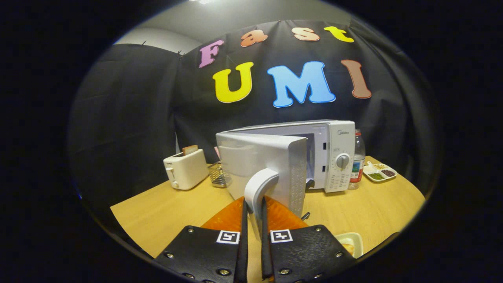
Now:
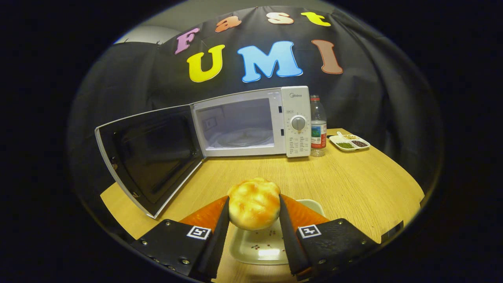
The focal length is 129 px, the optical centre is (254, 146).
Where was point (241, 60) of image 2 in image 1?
[271, 82]
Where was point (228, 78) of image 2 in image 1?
[258, 100]
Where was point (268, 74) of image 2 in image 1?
[301, 100]
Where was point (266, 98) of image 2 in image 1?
[311, 134]
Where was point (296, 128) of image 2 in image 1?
[340, 166]
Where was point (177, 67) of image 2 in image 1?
[202, 82]
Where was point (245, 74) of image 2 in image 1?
[276, 97]
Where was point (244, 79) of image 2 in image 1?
[275, 104]
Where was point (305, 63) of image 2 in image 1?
[336, 87]
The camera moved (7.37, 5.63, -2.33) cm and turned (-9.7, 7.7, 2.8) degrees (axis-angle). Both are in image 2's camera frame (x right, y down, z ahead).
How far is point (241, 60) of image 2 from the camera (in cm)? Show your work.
Match in image 1: (271, 82)
Lens distortion: too large to triangulate
Estimated depth ≈ 59.0 cm
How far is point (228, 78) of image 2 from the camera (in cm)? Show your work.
Match in image 1: (258, 100)
Lens distortion: too large to triangulate
Estimated depth ≈ 65.1 cm
